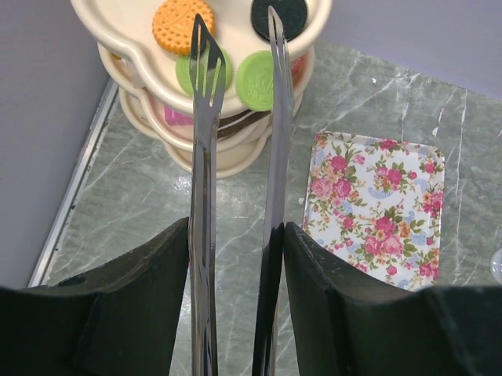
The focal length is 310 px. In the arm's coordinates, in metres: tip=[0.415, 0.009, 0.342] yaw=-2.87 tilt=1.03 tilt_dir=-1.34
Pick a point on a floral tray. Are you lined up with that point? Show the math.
Floral tray: pixel (373, 204)
Spot straight below the gripper: (231, 231)
Gap right in the picture ≈ 0.222 m
Gap up in the picture ≈ 0.046 m
Picture right, in the arm's axes = (cos(yaw), sin(yaw)) = (cos(-2.87), sin(-2.87)) = (-0.963, -0.268)
Picture up, in the arm's axes = (-sin(yaw), cos(yaw)) = (0.268, -0.963)
Move = gap right × picture right + gap up × picture up = 0.222 × (-0.963, -0.268) + 0.046 × (0.268, -0.963) = (-0.201, -0.104) m
Target = tip + move = (0.415, 0.009) + (-0.201, -0.104) = (0.214, -0.095) m
Distance to move = √((-0.201)² + (-0.104)²) = 0.226 m
Lined up (within 0.02 m)? 0.226 ≥ 0.02, so no
